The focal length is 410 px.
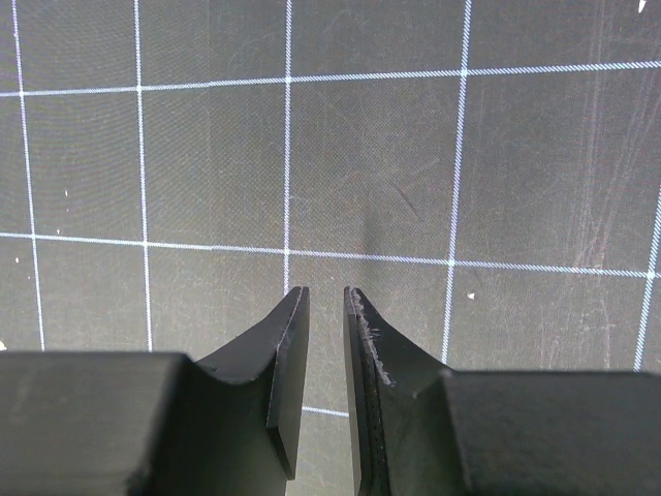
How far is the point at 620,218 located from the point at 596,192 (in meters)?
0.019

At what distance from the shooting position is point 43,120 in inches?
11.80

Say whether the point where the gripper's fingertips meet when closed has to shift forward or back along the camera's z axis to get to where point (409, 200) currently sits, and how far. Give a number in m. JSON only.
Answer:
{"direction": "forward", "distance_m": 0.093}

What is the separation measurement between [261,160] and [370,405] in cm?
21.9

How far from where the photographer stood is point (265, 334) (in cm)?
9.5

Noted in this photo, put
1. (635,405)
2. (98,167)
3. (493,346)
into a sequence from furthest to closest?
(98,167) → (493,346) → (635,405)

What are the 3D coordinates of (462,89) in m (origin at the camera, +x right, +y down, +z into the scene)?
(0.073, -0.089, 0.227)

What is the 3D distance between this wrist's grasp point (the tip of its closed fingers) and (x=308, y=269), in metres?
0.116

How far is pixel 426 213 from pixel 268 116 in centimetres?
11.6

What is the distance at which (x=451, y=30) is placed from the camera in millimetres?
224

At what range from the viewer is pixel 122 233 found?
0.971 feet

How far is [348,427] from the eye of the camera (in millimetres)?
273

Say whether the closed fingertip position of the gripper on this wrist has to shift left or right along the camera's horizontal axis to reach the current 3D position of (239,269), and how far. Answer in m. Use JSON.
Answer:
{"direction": "left", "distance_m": 0.061}

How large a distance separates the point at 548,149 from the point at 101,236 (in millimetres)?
306

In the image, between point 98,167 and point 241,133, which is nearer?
point 241,133

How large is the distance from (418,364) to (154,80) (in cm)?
27.5

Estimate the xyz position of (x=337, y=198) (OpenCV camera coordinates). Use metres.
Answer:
(0.003, -0.030, 0.253)

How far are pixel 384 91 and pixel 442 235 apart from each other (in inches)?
3.59

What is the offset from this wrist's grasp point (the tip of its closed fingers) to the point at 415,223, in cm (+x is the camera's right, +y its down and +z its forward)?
(5.3, -3.2, 9.4)

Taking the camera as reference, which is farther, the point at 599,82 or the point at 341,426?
the point at 341,426

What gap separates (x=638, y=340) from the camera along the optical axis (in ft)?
0.729

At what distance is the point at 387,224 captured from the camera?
248mm

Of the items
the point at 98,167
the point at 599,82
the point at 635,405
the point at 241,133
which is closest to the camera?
the point at 635,405

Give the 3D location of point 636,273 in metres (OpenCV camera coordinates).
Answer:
(0.166, 0.014, 0.218)

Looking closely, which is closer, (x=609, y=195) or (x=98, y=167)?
(x=609, y=195)

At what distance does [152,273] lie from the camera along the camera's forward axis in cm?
29.4

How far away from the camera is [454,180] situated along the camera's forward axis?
0.769 ft
